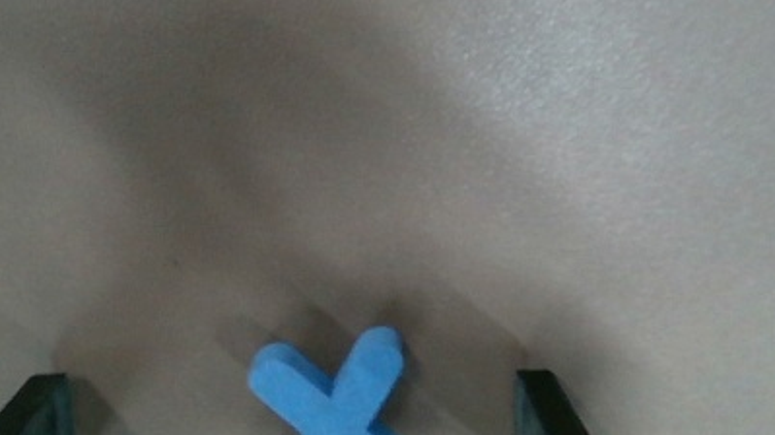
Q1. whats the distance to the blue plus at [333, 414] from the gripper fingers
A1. 26 mm

